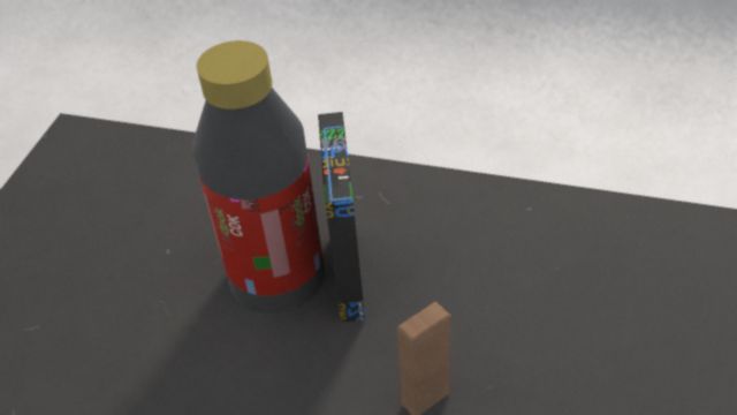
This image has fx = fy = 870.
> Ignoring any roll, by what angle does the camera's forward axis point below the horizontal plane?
46°
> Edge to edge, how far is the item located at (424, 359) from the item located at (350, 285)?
4.9 cm
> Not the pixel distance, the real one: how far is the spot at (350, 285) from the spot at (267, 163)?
7.8 cm
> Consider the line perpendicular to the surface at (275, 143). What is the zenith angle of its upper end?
66°
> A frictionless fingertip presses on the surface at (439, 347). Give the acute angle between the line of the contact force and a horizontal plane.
0°
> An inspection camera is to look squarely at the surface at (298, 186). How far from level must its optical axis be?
0°
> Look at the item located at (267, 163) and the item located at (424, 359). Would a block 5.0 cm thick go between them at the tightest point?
yep
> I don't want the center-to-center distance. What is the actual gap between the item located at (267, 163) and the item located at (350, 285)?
0.6 cm
